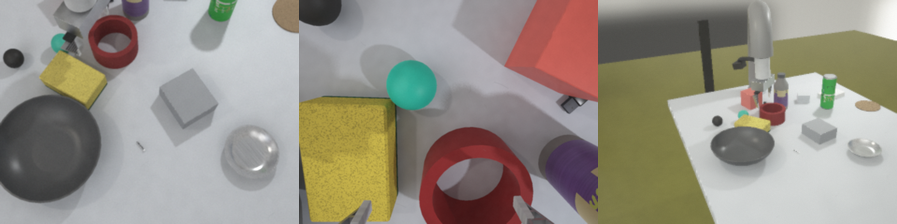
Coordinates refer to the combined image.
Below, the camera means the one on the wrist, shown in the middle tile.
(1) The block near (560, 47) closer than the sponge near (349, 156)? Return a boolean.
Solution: True
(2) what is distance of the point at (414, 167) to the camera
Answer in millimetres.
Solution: Approximately 213 millimetres.
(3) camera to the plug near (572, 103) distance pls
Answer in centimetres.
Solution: Approximately 19.8 centimetres.
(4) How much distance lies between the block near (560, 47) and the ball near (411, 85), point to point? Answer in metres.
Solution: Approximately 0.105 metres.
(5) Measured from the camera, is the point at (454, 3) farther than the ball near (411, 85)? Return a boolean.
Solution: True
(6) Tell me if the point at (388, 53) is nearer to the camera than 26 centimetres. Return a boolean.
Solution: True
